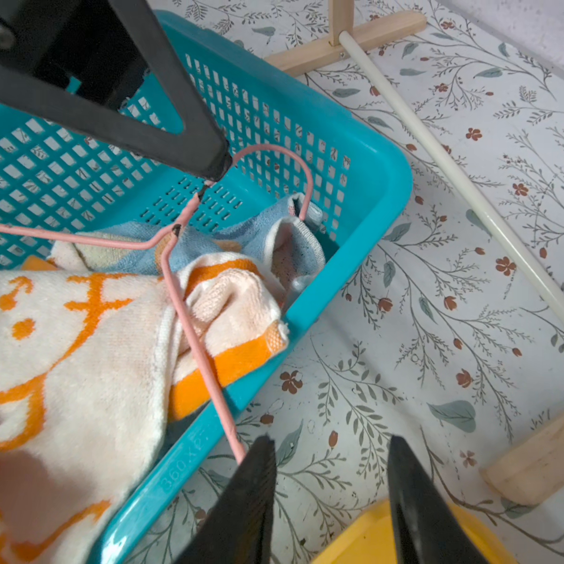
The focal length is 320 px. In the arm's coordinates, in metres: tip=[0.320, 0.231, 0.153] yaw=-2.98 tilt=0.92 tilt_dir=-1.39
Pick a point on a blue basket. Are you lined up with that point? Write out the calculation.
Blue basket: pixel (2, 167)
Spot straight below the gripper: (335, 449)
Error right in the picture ≈ -0.236 m
Error up in the picture ≈ 0.164 m
Picture right, in the arm's axes = (cos(yaw), sin(yaw)) = (cos(-2.98), sin(-2.98)) = (-0.987, -0.161)
Picture up, in the arm's axes = (-sin(yaw), cos(yaw)) = (0.161, -0.987)
Move = error right · picture right + error up · picture up = -0.236 · (-0.987, -0.161) + 0.164 · (0.161, -0.987) = (0.259, -0.124) m
Goal = tip + move = (0.320, 0.231) + (0.259, -0.124) = (0.579, 0.107) m
Distance to move = √(0.259² + (-0.124)²) = 0.287 m
Lined up (within 0.02 m)? 0.287 ≥ 0.02, so no
